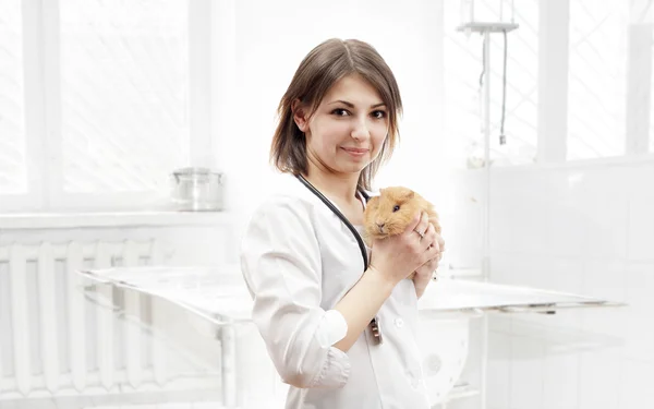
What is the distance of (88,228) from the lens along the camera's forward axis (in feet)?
7.54

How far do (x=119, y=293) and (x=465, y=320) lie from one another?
127cm

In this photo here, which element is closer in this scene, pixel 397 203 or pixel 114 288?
pixel 397 203

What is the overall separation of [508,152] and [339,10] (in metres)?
0.88

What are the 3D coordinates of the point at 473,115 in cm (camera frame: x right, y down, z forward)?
(51, -31, 221)

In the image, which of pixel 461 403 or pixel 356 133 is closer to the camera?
pixel 356 133

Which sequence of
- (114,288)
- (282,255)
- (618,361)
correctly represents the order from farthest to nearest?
(114,288)
(618,361)
(282,255)

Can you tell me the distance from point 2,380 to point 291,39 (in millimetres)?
1581

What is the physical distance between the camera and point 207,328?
1.91m

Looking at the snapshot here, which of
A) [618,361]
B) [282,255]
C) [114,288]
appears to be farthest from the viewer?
[114,288]

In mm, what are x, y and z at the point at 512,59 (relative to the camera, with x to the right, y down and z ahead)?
(571, -445, 1963)

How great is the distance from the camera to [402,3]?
98.2 inches

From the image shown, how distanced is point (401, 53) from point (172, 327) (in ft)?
4.34

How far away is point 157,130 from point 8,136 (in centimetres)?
55

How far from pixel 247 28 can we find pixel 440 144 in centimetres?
84

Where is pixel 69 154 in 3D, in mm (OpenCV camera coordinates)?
(-1006, -196, 2494)

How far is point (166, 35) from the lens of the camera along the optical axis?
261cm

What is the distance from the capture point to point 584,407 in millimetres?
1663

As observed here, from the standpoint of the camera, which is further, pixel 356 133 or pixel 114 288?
pixel 114 288

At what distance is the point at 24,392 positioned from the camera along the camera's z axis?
2211mm

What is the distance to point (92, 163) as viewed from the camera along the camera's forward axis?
2527 millimetres

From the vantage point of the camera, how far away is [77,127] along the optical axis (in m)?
2.51

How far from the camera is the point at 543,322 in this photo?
1.79 meters
